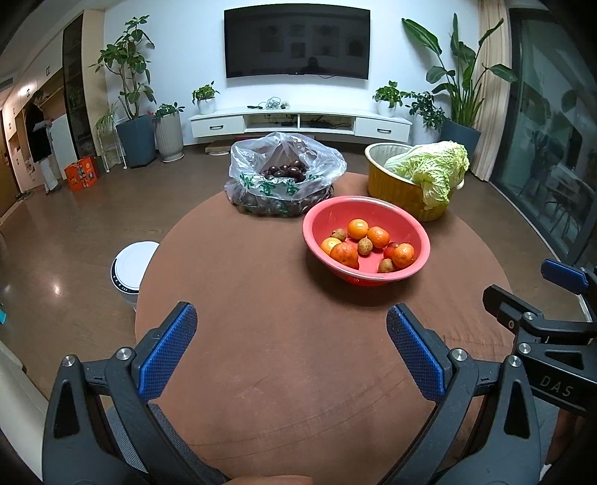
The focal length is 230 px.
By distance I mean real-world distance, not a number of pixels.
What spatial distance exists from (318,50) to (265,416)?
237.2cm

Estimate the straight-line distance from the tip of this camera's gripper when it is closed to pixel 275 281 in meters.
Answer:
0.202

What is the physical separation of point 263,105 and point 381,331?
2183 mm

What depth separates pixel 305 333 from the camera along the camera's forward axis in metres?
0.264

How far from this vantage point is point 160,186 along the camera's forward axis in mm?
1645

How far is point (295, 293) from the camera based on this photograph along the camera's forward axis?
312 mm

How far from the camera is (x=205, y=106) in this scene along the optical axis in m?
1.776

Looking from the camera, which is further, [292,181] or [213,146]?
[213,146]

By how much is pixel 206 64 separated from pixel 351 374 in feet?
8.180

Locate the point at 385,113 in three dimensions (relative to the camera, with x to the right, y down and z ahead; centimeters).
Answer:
(85.2, -113.7, 174.8)

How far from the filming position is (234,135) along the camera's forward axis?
200.4 centimetres

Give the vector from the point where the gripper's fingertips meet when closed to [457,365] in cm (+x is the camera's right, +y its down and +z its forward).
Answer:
(6.0, 1.1, -7.3)

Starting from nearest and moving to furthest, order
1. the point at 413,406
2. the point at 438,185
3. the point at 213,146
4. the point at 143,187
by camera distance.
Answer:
the point at 413,406, the point at 438,185, the point at 143,187, the point at 213,146

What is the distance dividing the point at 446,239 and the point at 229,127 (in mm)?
1983

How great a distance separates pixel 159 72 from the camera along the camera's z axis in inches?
63.48

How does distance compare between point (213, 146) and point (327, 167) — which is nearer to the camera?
point (327, 167)

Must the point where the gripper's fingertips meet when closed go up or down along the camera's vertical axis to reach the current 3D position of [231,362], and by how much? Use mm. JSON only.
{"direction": "down", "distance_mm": 107}

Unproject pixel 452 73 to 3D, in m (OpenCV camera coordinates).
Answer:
(1.325, -1.365, 1.167)

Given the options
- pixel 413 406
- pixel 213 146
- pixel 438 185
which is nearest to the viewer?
pixel 413 406

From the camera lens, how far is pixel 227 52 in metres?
1.579

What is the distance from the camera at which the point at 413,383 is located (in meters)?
0.200

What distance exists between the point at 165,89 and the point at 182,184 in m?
1.185

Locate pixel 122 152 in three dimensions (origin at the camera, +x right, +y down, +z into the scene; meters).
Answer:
(-1.889, -0.966, 1.918)

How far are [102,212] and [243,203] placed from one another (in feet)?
5.741

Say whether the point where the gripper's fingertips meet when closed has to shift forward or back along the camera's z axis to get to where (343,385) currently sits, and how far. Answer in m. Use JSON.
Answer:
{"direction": "forward", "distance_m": 0.080}

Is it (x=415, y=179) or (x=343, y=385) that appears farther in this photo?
(x=415, y=179)

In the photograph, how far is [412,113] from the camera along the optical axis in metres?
1.724
